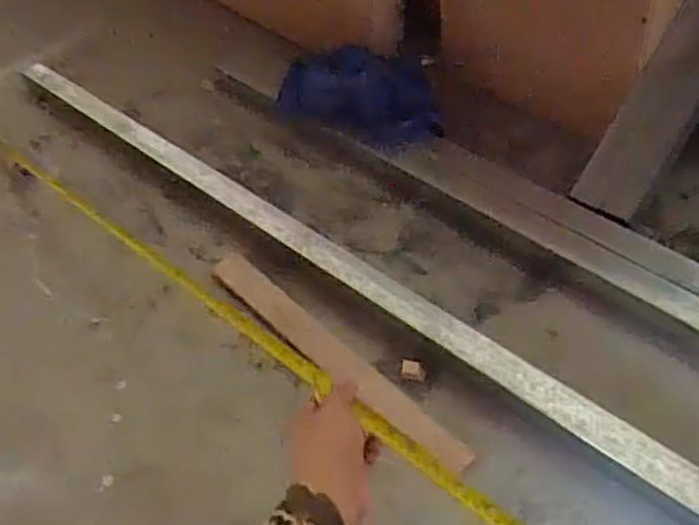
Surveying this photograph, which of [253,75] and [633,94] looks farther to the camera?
[253,75]

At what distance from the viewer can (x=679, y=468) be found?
775mm

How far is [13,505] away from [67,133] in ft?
2.281

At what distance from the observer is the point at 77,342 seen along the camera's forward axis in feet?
3.490

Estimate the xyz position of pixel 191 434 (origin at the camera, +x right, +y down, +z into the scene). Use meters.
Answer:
(-0.209, 0.228, 0.966)

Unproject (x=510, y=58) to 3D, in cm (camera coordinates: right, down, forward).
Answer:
(25.7, -32.5, 114.7)

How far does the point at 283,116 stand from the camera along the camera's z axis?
129.5 cm

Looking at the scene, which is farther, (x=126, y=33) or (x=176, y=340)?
(x=126, y=33)

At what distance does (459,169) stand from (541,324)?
1.059 ft

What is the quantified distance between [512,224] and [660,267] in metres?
0.221

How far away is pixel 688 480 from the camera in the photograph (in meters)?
0.765

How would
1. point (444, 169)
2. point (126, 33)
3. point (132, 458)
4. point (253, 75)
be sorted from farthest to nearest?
point (126, 33), point (253, 75), point (444, 169), point (132, 458)

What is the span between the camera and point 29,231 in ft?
3.983

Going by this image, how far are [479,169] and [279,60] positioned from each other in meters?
0.474

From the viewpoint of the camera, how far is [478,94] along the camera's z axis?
1.191m

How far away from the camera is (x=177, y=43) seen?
1.557 metres

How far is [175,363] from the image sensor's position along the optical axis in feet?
3.347

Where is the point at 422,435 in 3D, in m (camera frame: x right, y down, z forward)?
(0.090, 0.213, 0.888)

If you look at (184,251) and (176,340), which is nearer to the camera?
(176,340)

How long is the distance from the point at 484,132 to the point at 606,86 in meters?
0.210

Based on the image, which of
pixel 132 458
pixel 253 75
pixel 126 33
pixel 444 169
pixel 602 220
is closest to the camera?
pixel 132 458

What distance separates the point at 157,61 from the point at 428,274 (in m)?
0.812

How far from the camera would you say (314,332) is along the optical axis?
39.50 inches
